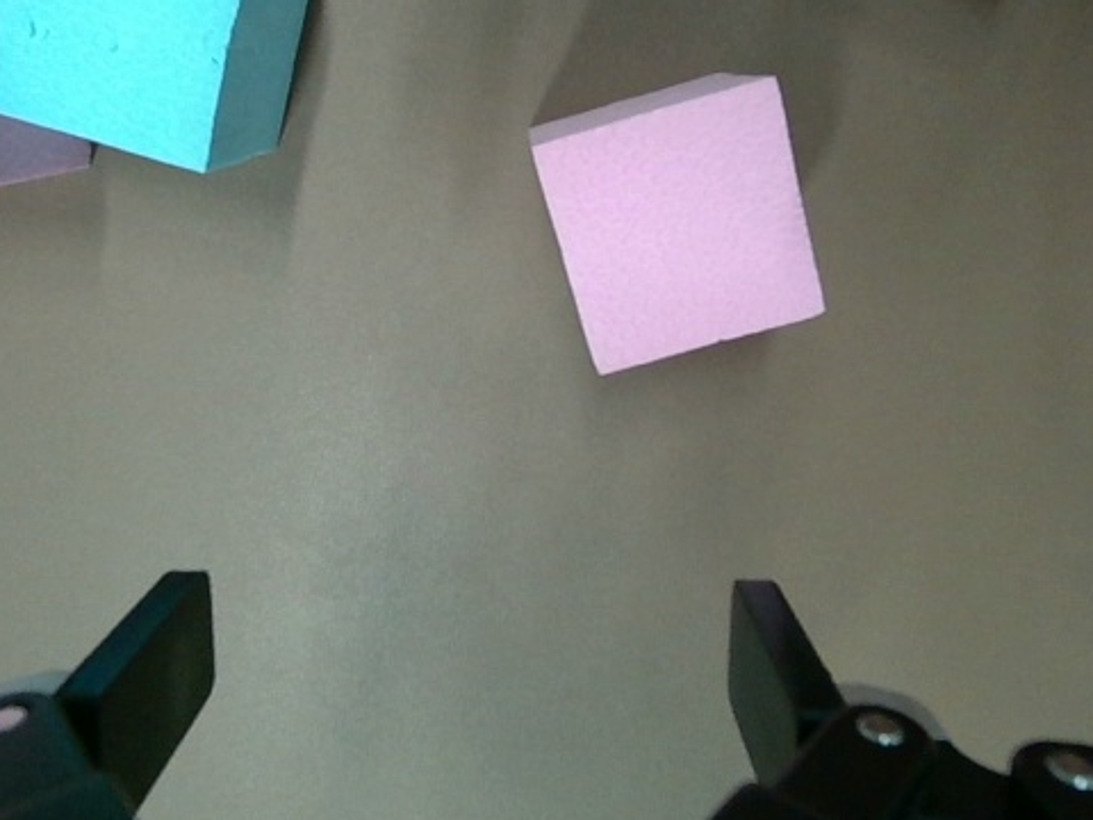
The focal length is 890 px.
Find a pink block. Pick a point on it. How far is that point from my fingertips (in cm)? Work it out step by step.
Where the fingertips would meet: at (472, 626), depth ≈ 16.4 cm
Pink block: at (670, 190), depth ≈ 21.1 cm
Forward = object depth - fingertip depth = 21.1 - 16.4 = 4.7 cm
Right of the fingertips ≈ 4.4 cm
Down from the fingertips ≈ -8.7 cm
Total distance = √(forward² + right² + down²) = √(4.7² + 4.4² + (-8.7)²) = 10.8 cm
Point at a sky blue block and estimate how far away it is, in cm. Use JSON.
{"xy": [144, 14], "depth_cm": 20.5}
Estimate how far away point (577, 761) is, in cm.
32.6
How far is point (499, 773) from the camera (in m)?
0.328
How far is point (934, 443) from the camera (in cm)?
29.2
